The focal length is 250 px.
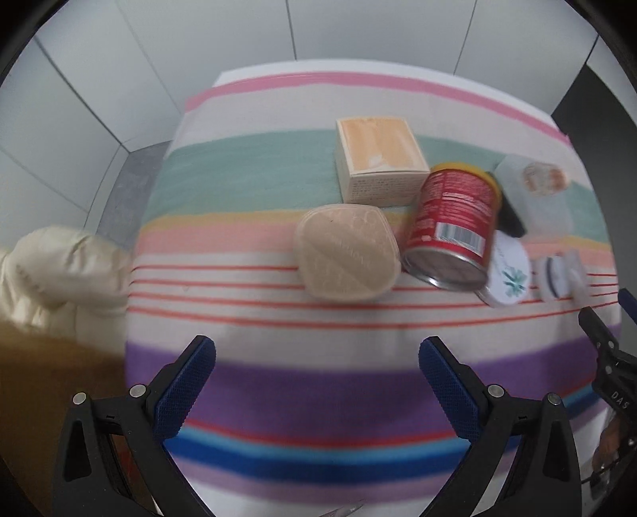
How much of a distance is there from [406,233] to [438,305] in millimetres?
53

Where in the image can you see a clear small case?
(557, 274)

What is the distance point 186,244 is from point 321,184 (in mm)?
109

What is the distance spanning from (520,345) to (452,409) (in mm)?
118

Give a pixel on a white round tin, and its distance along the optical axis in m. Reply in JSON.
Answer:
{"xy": [509, 274], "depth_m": 0.130}

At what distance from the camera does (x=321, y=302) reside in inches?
5.80

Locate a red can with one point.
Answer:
(454,226)

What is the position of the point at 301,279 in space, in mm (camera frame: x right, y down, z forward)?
(-9, 6, 152)

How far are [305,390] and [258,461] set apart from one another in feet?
0.211

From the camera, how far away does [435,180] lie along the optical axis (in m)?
0.127

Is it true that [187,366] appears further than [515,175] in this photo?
No

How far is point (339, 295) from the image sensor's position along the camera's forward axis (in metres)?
0.148

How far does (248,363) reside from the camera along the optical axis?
0.140 m

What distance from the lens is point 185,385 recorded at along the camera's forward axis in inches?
2.94

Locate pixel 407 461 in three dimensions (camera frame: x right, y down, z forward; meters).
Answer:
(0.060, 0.127, 0.116)

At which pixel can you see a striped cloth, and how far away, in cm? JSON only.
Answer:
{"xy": [278, 186], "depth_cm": 17.1}

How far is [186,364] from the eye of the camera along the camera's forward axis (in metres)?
0.079

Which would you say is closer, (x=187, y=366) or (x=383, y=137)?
(x=187, y=366)

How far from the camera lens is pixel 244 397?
0.134 metres

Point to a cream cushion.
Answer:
(59, 274)

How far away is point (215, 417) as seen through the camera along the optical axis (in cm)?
13.0

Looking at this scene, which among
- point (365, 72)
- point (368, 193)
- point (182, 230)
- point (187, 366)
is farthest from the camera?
point (365, 72)

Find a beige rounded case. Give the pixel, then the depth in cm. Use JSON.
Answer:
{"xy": [346, 255], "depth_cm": 15.4}
